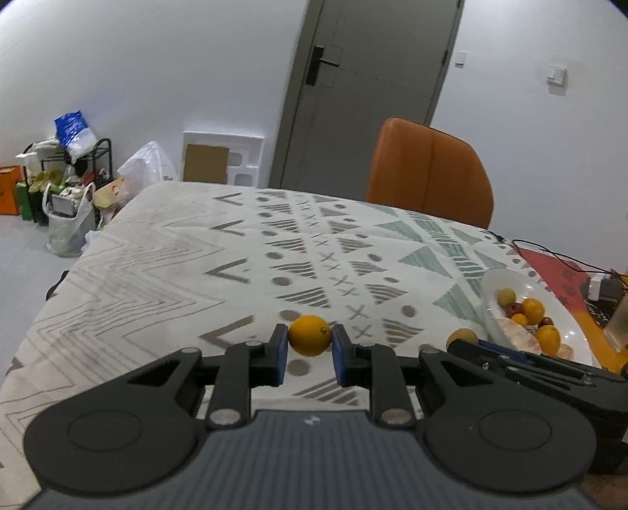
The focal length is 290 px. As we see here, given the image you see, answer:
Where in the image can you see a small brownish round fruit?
[463,337]

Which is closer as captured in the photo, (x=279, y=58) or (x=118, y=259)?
(x=118, y=259)

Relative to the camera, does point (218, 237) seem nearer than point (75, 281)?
No

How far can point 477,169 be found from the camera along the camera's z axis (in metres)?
0.766

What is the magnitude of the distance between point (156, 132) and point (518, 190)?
181.2 centimetres

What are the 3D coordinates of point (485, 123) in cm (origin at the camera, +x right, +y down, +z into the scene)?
(84.5, -67.3, 111.6)

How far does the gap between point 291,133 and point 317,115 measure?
176 mm

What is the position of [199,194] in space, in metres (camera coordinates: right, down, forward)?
(-0.163, -0.099, 0.398)

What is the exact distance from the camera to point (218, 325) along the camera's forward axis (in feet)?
0.713

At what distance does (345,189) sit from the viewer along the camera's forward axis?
1746 mm

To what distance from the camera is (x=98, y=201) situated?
1.204 metres

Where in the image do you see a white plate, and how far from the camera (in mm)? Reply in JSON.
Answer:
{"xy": [506, 279], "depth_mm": 336}

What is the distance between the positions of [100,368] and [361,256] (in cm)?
29.5

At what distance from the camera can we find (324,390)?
0.197 meters

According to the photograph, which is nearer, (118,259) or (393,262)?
(118,259)

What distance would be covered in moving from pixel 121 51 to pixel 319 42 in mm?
1088

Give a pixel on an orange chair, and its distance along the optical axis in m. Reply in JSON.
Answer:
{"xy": [430, 173], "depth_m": 0.768}

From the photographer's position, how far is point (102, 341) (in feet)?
0.570

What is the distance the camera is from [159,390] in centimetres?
6.4

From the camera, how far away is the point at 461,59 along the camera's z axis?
3.916 ft

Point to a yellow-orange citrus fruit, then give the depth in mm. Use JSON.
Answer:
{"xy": [310, 336], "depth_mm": 135}
